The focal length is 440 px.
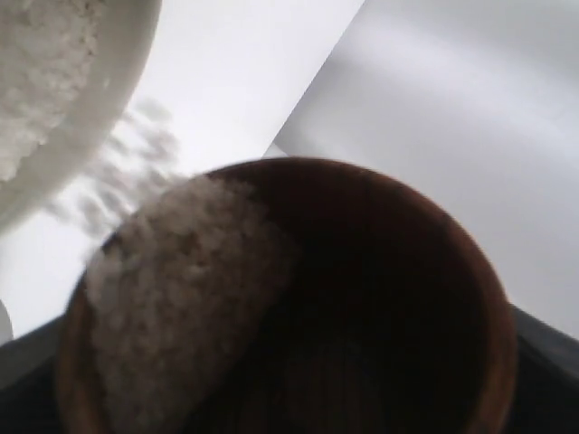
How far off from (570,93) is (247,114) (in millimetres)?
322

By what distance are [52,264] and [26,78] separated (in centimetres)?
17.1

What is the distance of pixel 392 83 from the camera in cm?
48.2

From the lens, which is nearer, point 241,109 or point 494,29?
point 241,109

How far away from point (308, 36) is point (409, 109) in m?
0.144

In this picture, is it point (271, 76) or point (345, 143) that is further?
point (345, 143)

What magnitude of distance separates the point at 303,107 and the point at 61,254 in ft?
1.036

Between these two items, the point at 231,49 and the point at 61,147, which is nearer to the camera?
the point at 61,147

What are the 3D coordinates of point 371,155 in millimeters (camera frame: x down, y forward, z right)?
(-47, 479, 89)

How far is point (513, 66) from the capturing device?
0.456m

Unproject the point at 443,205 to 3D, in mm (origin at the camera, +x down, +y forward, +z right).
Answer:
(7, 458, 159)

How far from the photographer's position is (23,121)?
0.388 feet

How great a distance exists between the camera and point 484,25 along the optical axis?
0.464 meters

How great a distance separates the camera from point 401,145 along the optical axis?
0.474 metres

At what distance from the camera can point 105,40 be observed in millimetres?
126

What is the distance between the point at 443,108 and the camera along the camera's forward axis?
46.8 cm

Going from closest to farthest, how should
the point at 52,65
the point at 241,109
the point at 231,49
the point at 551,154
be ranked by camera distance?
the point at 52,65 < the point at 231,49 < the point at 241,109 < the point at 551,154

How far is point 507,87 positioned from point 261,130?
0.833 feet

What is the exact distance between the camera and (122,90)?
0.439 ft

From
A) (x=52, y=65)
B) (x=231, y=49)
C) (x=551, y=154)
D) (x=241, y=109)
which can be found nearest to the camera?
(x=52, y=65)

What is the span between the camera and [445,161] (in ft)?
1.519

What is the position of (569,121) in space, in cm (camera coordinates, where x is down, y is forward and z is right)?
(-7.7, 44.5, 27.7)

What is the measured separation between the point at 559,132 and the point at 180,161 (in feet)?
1.215
